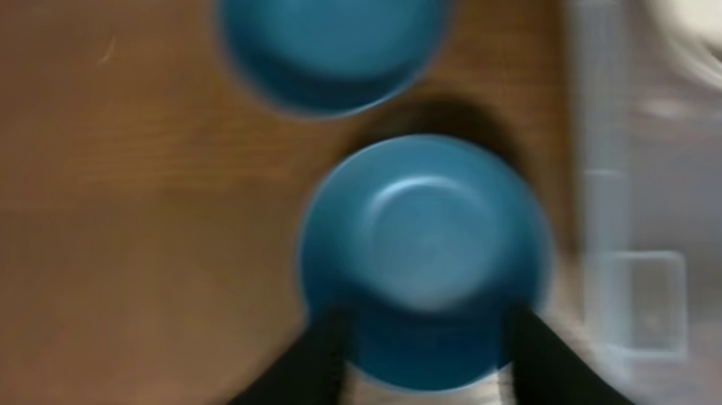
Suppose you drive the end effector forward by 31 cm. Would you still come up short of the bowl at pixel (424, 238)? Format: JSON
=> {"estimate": false}
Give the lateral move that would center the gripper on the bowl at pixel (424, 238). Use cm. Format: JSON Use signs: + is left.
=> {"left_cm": -0.6}
